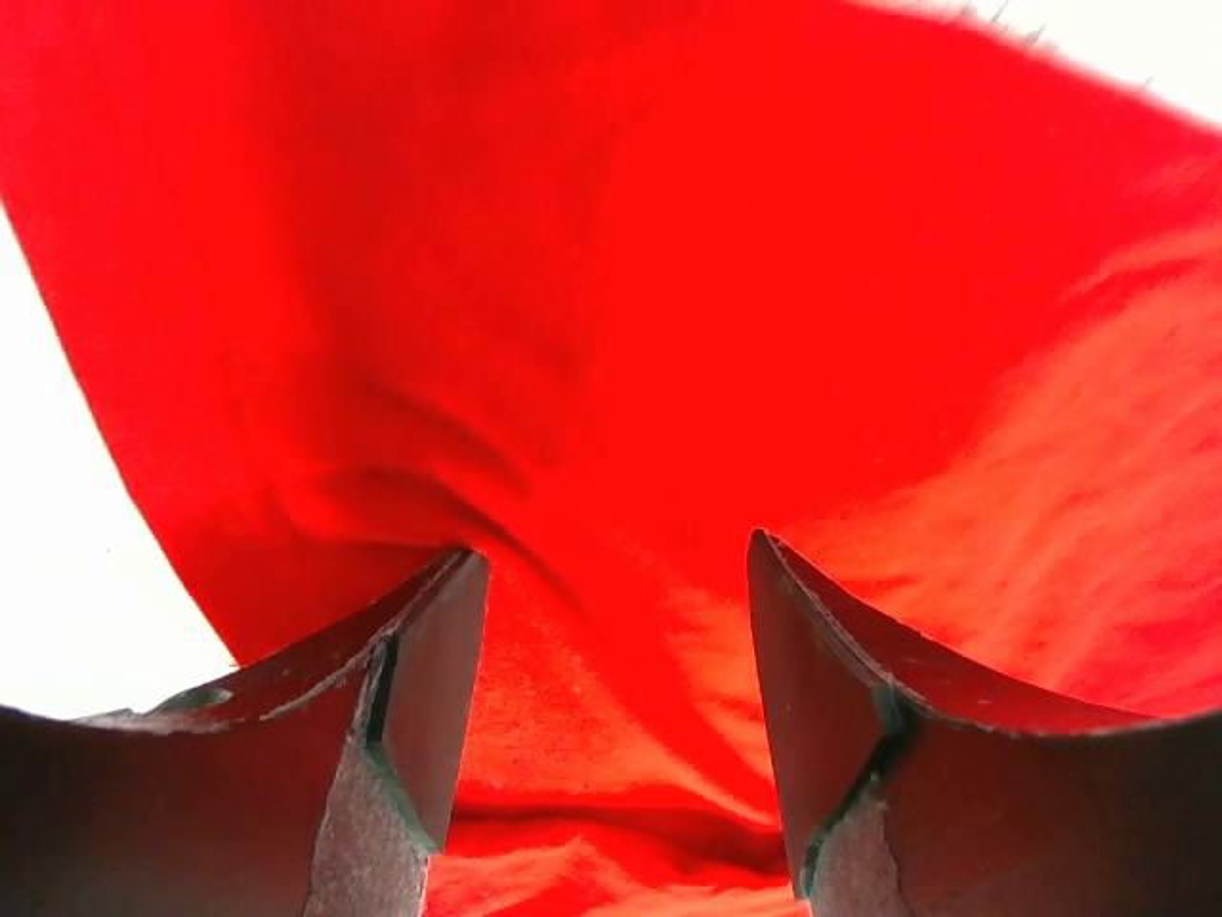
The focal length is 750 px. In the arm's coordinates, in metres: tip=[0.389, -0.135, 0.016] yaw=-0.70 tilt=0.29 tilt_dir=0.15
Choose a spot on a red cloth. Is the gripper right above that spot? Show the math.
Red cloth: at (596, 287)
Where the gripper would land: (608, 538)
Gap right in the image ≈ -0.001 m
Gap up in the image ≈ 0.055 m
Image right, in the arm's axes = (cos(yaw), sin(yaw)) = (cos(-0.70), sin(-0.70)) = (0.765, -0.644)
Image up, in the arm's axes = (-sin(yaw), cos(yaw)) = (0.644, 0.765)
Move = gap right × image right + gap up × image up = -0.001 × (0.765, -0.644) + 0.055 × (0.644, 0.765) = (0.035, 0.043) m
Goal = tip + move = (0.389, -0.135) + (0.035, 0.043) = (0.424, -0.092) m
Distance to move = √(0.035² + 0.043²) = 0.055 m
Lined up (within 0.02 m)? 0.055 ≥ 0.02, so no
